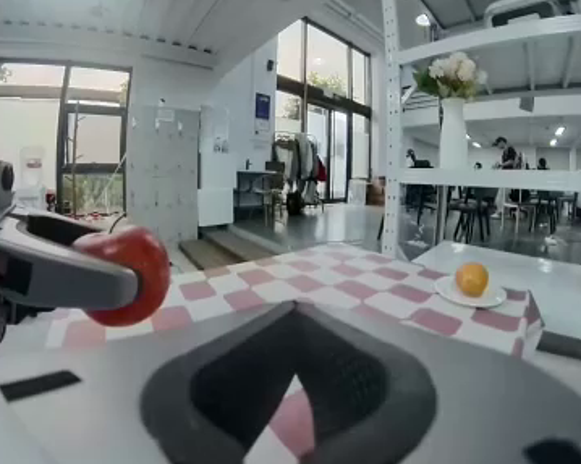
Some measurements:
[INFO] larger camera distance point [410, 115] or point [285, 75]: point [410, 115]
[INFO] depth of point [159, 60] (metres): 2.7
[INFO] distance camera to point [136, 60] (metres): 2.5
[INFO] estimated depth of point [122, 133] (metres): 2.9
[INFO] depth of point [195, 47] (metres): 2.8
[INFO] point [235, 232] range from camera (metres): 3.2
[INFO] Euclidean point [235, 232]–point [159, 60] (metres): 2.6
